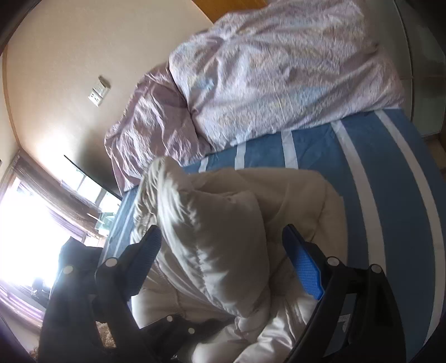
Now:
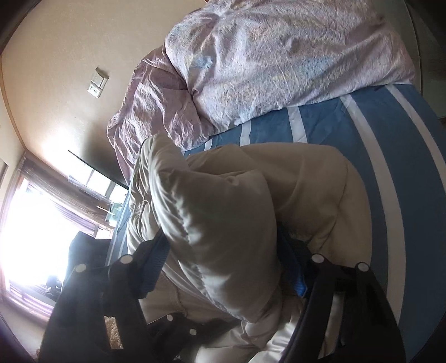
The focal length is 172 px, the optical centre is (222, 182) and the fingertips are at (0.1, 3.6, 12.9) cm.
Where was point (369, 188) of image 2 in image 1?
[349, 208]
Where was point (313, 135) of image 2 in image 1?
[304, 159]
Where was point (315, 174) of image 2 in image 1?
[298, 195]
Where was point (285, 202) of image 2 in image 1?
[272, 217]
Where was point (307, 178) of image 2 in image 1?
[291, 198]
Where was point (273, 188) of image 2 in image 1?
[263, 206]
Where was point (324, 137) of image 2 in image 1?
[313, 161]
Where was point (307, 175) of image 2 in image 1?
[291, 196]
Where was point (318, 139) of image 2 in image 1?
[308, 163]
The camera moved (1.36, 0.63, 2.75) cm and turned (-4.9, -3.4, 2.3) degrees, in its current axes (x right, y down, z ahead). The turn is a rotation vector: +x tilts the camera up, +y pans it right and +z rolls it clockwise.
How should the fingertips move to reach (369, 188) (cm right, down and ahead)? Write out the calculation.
Match in image 1: (349, 208)
Lens distortion: too large to triangulate
Depth by eye ~ 17.7 cm
Right of the camera ~ 20.9 cm
Down from the camera ~ 0.9 cm
Offset = (right, down, depth) - fingertips = (20.9, 0.9, 17.7) - (0.1, 3.6, 12.9) = (20.8, -2.7, 4.8) cm
Would closing now pinch that exact spot? no
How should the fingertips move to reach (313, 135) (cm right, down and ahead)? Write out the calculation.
Match in image 1: (304, 159)
Lens distortion: too large to triangulate
Depth by eye ~ 28.2 cm
Right of the camera ~ 17.3 cm
Down from the camera ~ -8.9 cm
Offset = (right, down, depth) - fingertips = (17.3, -8.9, 28.2) - (0.1, 3.6, 12.9) = (17.2, -12.5, 15.3) cm
Would closing now pinch that exact spot? no
